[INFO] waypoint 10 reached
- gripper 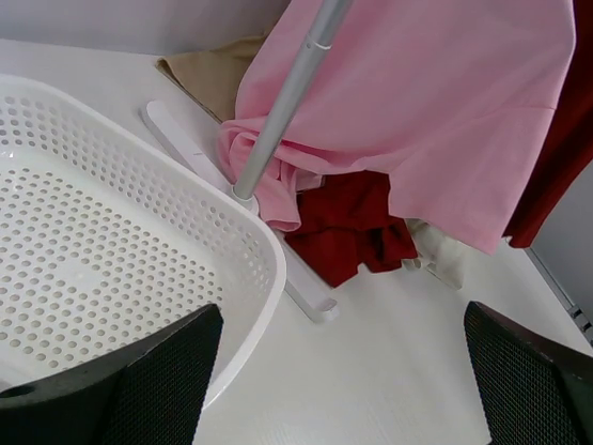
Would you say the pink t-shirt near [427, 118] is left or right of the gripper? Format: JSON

{"result": "right"}

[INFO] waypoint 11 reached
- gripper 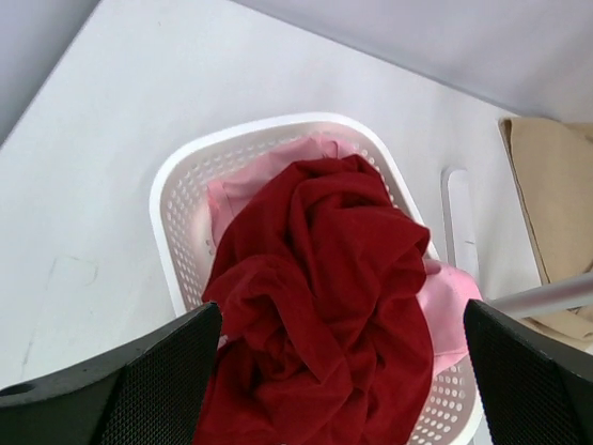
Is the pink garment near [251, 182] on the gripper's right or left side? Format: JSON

{"result": "left"}

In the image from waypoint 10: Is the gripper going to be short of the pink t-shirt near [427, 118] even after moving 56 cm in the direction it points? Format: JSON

{"result": false}

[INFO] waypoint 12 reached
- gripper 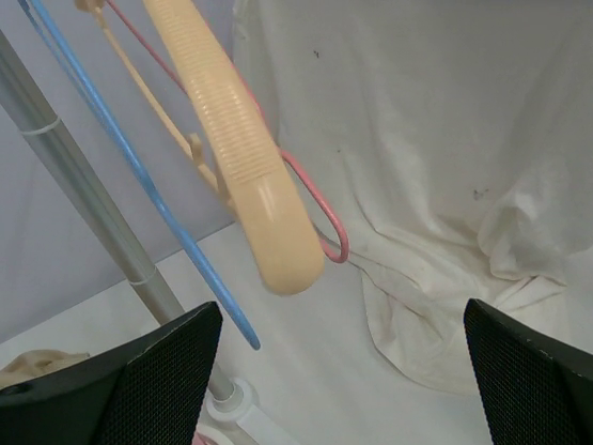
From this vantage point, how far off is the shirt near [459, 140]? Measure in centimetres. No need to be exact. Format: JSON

{"result_cm": 49}

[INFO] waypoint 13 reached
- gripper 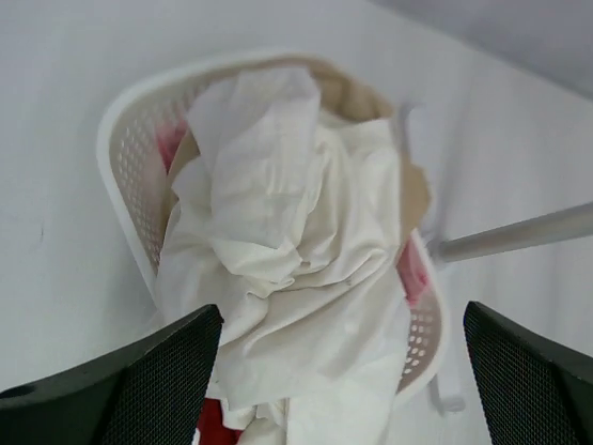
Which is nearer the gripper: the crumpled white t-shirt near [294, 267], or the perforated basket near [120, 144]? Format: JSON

{"result": "crumpled white t-shirt"}

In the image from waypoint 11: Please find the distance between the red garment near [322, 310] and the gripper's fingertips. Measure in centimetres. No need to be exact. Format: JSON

{"result_cm": 20}

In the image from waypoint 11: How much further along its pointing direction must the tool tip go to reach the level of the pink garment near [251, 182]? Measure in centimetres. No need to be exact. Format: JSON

{"result_cm": 27}

